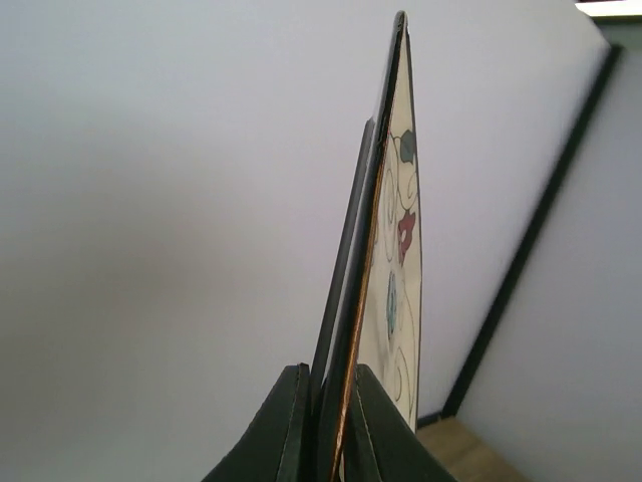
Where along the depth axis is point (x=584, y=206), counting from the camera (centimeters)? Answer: About 87.0 centimeters.
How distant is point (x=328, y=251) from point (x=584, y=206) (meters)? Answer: I get 0.653 meters.
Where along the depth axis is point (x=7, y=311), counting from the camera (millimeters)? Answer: The depth is 357 millimeters.
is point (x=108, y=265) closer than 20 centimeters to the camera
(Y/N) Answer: N.
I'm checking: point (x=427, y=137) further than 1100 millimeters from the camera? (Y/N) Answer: N.
